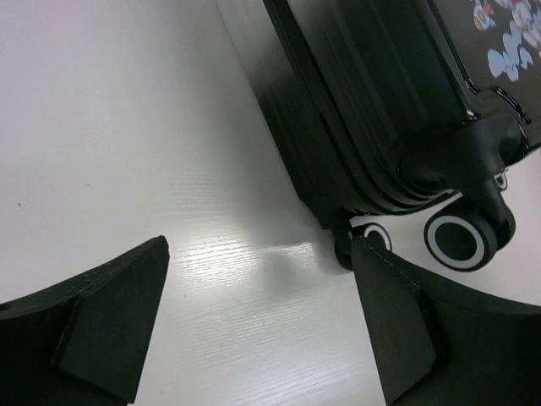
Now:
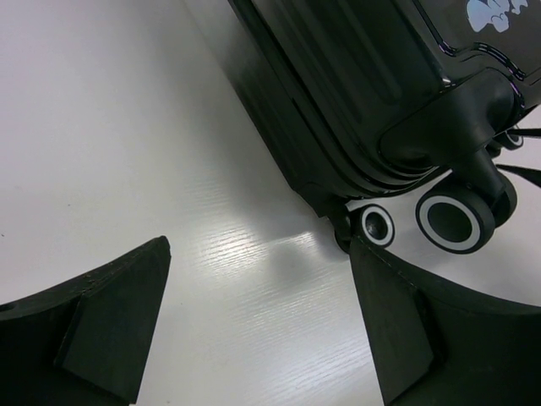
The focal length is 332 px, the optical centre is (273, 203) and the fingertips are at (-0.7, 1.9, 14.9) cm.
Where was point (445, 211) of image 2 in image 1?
[452, 230]
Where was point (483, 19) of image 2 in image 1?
[500, 68]
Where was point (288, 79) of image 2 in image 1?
[320, 94]
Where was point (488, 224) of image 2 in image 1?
[491, 245]
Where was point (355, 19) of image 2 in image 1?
[394, 50]
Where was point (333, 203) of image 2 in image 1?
[339, 217]
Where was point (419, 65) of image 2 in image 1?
[447, 97]
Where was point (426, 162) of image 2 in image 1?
[440, 185]
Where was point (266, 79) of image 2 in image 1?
[295, 92]
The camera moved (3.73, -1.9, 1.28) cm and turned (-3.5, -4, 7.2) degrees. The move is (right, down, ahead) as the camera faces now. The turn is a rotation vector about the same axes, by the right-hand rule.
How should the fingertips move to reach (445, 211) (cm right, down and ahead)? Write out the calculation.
Match in image 1: (452, 230)
Lens distortion: small
Corrected for the turn = (452, 230) rotated by (3.5, 4, -7.2) degrees = (484, 185)
Parallax in x = 484 - 445 = 39 px
Pixels from centre = 484 - 273 = 211 px
Depth = (focal length * move right - pixels from centre * move ahead) / parallax = (332 * 3.73 - 211 * 1.28) / 39 = (1238.36 - 270.08) / 39 = 968.28 / 39 = 24.8 cm
Right of the camera = (x - centre x) * depth / focal length = (445 - 273) * 24.8 / 332 = 12.8 cm
Down from the camera = (y - centre y) * depth / focal length = (211 - 203) * 24.8 / 332 = 0.6 cm
Offset = (right, down, depth) - fingertips = (12.8, 0.6, 24.8) - (-0.7, 1.9, 14.9) = (13.5, -1.3, 9.9) cm
If I closed now, would that point be between the fingertips? no
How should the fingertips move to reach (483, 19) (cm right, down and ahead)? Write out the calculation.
Match in image 1: (500, 68)
Lens distortion: small
Corrected for the turn = (500, 68) rotated by (3.5, 4, -7.2) degrees = (522, 4)
Parallax in x = 522 - 483 = 39 px
Pixels from centre = 522 - 273 = 249 px
Depth = (focal length * move right - pixels from centre * move ahead) / parallax = (332 * 3.73 - 249 * 1.28) / 39 = (1238.36 - 318.72) / 39 = 919.64 / 39 = 23.6 cm
Right of the camera ≈ 15.1 cm
Down from the camera ≈ -13.2 cm
Offset = (right, down, depth) - fingertips = (15.1, -13.2, 23.6) - (-0.7, 1.9, 14.9) = (15.8, -15.1, 8.7) cm
If I closed now, would that point be between the fingertips? no
